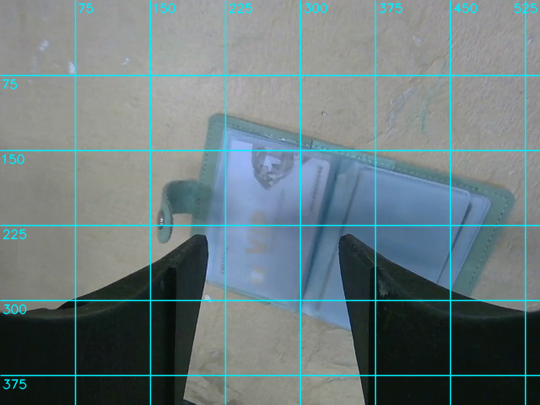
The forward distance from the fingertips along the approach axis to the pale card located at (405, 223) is 15 mm.
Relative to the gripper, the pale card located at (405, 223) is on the right.
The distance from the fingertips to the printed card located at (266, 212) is 37 mm.
